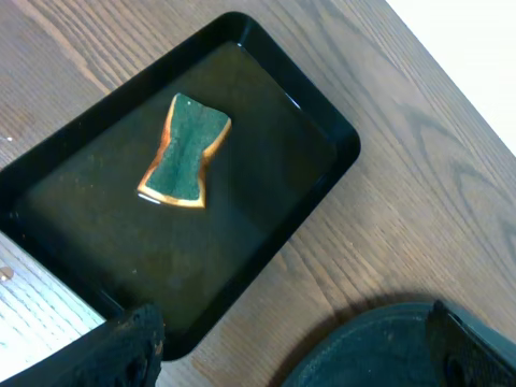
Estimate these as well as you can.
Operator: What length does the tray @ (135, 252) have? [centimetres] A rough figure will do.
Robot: roughly 28 cm
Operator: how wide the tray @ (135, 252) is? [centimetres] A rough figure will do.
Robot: roughly 20 cm
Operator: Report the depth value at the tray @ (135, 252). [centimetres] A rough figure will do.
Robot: roughly 29 cm
